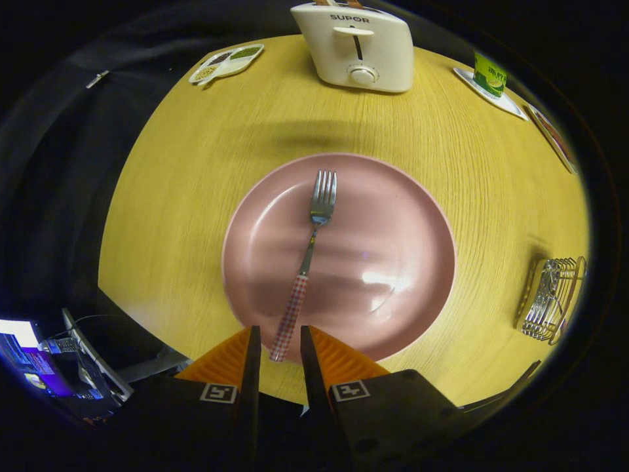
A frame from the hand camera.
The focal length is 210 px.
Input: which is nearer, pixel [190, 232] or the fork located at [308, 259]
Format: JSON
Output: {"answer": "fork located at [308, 259]"}
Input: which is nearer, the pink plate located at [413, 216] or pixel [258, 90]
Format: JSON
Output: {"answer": "pink plate located at [413, 216]"}
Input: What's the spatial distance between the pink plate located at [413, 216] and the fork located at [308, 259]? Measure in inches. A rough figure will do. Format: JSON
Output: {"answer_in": 4}
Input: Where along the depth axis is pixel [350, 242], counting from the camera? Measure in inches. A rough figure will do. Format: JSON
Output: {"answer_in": 8}
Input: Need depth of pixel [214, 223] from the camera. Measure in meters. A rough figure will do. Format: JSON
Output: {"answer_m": 0.24}
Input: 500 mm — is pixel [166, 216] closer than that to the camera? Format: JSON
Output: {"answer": true}
